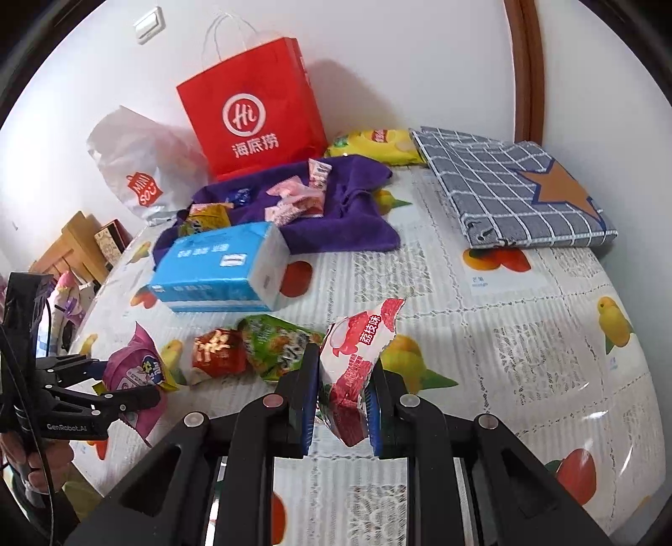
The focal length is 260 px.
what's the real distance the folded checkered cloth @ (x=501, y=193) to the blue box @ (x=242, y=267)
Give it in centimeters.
33.2
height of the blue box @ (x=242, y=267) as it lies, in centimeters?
6.1
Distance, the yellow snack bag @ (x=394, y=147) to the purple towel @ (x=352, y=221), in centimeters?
23.9
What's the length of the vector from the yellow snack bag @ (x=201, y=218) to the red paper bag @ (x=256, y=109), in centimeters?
22.1
